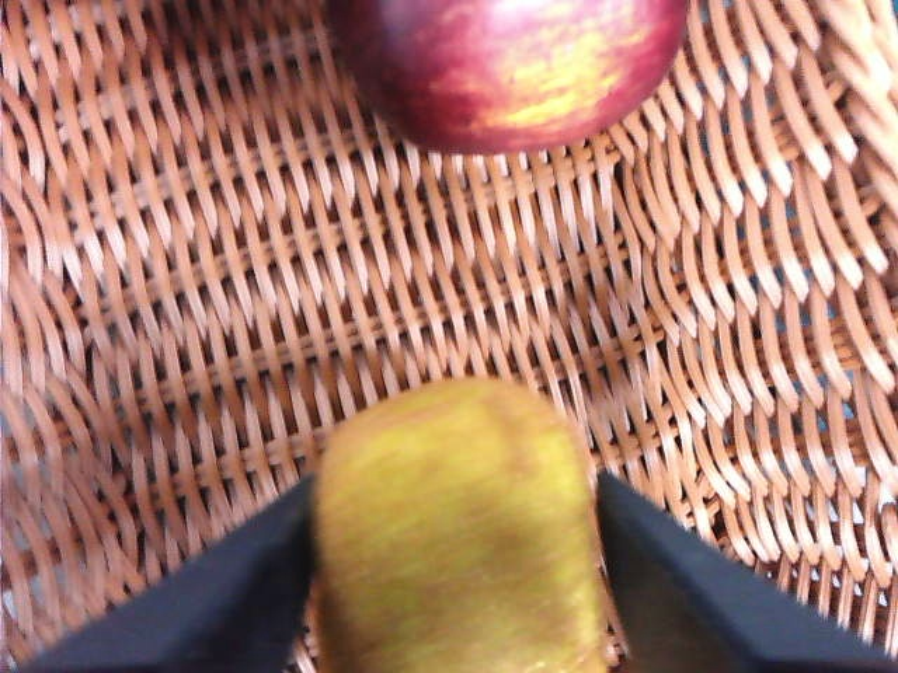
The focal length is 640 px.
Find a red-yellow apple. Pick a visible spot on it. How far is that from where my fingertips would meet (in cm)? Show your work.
Where the fingertips would meet: pixel (464, 490), depth ≈ 12.3 cm
Red-yellow apple: pixel (511, 63), depth ≈ 10.6 cm
Forward = object depth − fingertip depth = 10.6 − 12.3 = -1.7 cm
Right of the fingertips ≈ 0.8 cm
Down from the fingertips ≈ -7.5 cm
Distance = √(forward² + right² + down²) = √((-1.7)² + 0.8² + (-7.5)²) = 7.7 cm
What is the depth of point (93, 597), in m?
0.128
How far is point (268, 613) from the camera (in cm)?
9.5
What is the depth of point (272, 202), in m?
0.148
